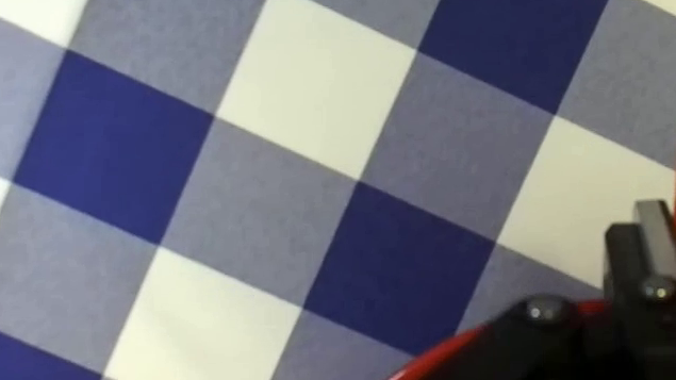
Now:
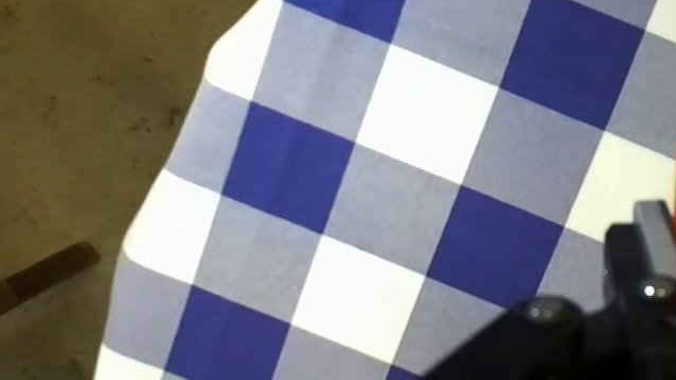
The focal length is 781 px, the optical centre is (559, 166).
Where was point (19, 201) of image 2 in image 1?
out of view
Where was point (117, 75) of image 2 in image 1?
out of view
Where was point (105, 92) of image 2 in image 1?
out of view
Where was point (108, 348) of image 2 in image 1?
out of view
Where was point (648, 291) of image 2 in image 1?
on the gripper
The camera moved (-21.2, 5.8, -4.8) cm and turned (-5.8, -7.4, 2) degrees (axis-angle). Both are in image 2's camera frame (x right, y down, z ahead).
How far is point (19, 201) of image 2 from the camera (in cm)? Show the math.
Same point in image 1: out of view, so can't triangulate
Depth by eye: about 111.4 cm
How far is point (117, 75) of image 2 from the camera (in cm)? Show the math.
Same point in image 1: out of view, so can't triangulate
Depth by eye: about 107.6 cm
